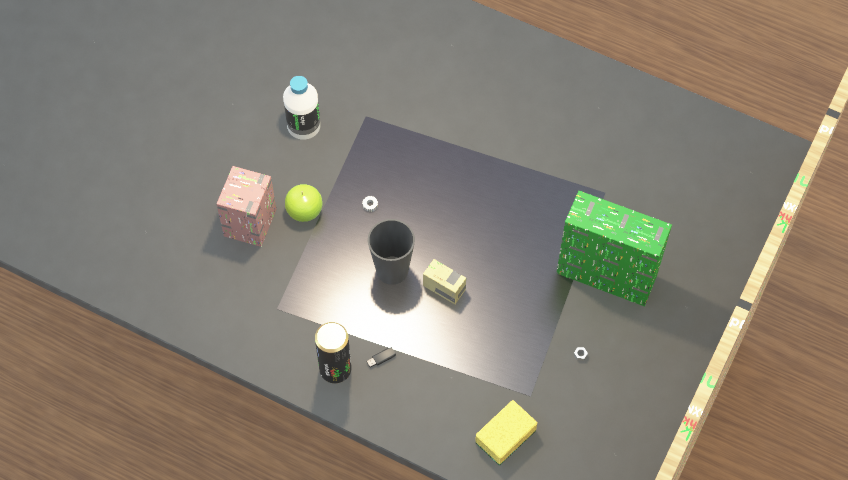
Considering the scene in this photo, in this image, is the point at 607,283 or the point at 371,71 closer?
the point at 607,283

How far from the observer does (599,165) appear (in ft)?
9.152

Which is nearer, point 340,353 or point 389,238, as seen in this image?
point 340,353

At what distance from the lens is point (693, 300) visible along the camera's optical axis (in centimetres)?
266.6

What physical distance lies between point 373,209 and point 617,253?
1.483 feet

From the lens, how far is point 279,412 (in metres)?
3.488

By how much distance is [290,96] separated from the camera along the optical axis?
2723 millimetres

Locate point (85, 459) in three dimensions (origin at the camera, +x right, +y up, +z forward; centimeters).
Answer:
(-73.8, -47.8, 343.6)

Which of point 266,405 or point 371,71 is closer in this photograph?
point 371,71

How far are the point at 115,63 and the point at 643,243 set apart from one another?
1.044 m

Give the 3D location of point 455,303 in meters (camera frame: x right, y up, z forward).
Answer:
(0.053, -0.107, 2.659)

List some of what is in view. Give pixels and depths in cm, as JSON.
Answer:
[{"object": "cup", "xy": [391, 249], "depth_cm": 268.0}, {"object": "USB stick", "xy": [381, 357], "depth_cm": 260.8}]

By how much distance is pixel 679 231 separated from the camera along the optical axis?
2728 mm

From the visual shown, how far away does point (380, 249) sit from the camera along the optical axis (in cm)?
266.6

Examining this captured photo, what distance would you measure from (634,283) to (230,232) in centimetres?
69.1

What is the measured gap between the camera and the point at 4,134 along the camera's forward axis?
9.243 feet

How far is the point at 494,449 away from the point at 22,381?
1.433 m

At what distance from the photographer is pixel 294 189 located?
2.702 m
